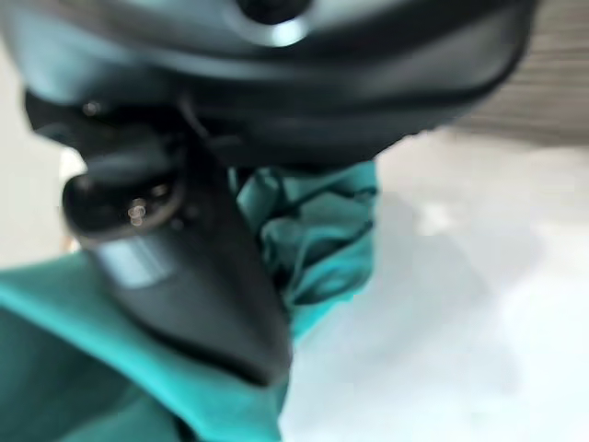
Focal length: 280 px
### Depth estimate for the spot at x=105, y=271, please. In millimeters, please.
54mm

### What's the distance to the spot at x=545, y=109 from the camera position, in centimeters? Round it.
14cm

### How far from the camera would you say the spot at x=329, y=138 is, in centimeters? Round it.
7cm

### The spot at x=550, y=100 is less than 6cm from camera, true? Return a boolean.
false

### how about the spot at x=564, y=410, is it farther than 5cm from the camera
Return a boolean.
true

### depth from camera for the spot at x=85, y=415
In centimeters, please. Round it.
7cm

